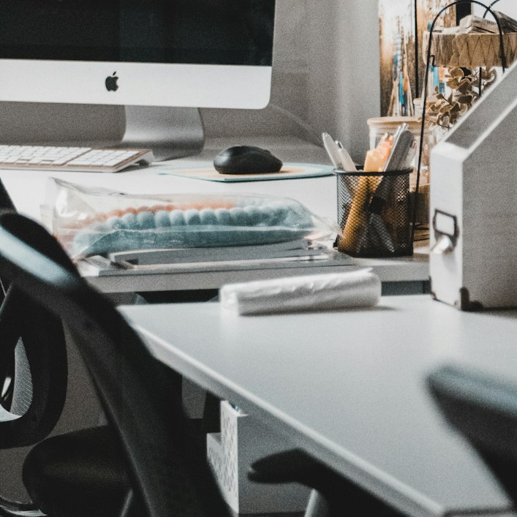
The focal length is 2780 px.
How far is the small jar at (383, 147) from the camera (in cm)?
347.3
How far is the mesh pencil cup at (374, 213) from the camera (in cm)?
319.2
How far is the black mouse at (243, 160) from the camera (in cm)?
376.7
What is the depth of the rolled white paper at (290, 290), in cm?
285.6
